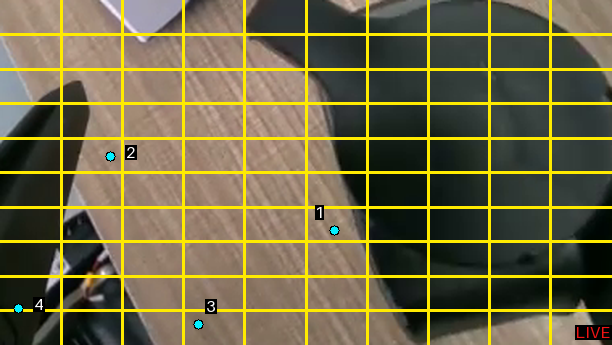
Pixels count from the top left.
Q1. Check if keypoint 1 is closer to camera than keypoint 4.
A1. No

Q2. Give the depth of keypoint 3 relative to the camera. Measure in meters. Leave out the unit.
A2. 0.203

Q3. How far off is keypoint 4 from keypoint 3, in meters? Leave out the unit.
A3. 0.125

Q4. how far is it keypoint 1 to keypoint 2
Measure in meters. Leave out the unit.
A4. 0.097

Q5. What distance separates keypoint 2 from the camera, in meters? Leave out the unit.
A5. 0.213

